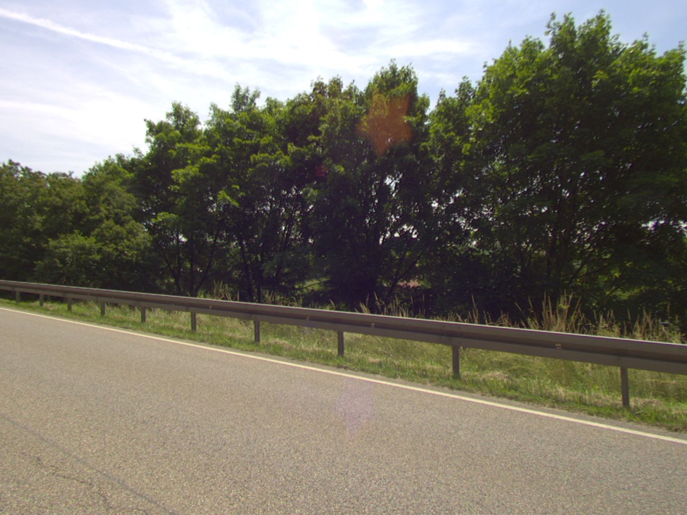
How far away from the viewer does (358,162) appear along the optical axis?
61.9 feet

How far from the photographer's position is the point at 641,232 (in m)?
15.4

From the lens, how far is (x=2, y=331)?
406 inches

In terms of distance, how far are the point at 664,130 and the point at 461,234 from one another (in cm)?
962

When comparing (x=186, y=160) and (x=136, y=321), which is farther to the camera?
(x=186, y=160)

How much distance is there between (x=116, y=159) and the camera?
28.3 metres

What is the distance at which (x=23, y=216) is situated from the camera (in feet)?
66.0

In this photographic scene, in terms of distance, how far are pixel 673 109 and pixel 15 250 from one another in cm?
2217

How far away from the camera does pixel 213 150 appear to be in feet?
74.4

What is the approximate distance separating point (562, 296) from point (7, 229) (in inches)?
856

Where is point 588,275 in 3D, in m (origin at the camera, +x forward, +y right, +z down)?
(19.54, 8.90, 0.60)

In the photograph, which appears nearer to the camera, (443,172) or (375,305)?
(443,172)

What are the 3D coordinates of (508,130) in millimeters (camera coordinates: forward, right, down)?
(15132, 4733, -3544)

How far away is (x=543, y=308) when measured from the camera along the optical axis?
16980 mm

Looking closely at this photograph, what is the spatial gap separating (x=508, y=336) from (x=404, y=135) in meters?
7.98

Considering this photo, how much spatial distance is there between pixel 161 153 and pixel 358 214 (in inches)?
563

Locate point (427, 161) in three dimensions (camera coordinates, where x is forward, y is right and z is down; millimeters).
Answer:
(19600, 3152, -3528)

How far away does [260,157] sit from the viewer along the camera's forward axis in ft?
77.7

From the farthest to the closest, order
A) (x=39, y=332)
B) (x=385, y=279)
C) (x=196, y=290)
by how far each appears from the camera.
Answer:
(x=196, y=290) → (x=385, y=279) → (x=39, y=332)

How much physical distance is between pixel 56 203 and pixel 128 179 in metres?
6.82

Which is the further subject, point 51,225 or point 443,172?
point 51,225

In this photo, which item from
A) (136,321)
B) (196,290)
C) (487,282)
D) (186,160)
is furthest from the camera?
(196,290)

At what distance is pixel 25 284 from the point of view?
18937 mm
